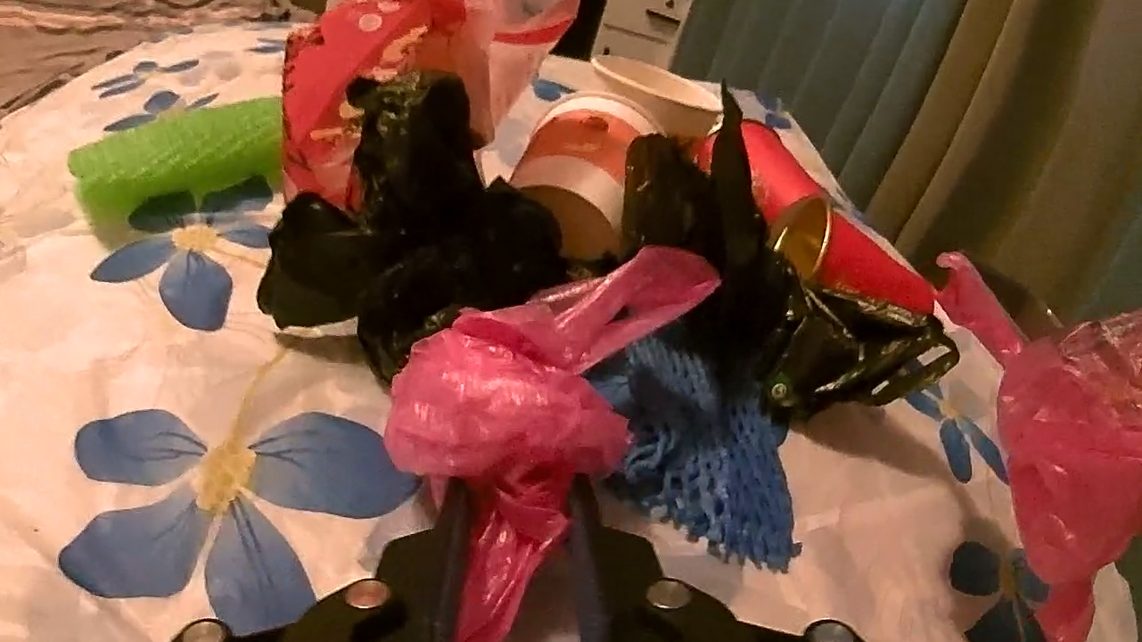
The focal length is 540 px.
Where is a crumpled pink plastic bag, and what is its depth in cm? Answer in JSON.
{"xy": [498, 408], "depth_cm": 11.8}
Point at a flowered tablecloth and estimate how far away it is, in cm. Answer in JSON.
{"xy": [79, 417], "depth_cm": 12.7}
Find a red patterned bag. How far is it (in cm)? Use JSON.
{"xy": [382, 52], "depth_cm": 14.8}
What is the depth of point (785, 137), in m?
0.559
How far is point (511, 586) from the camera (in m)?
0.114
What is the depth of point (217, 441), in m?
0.138
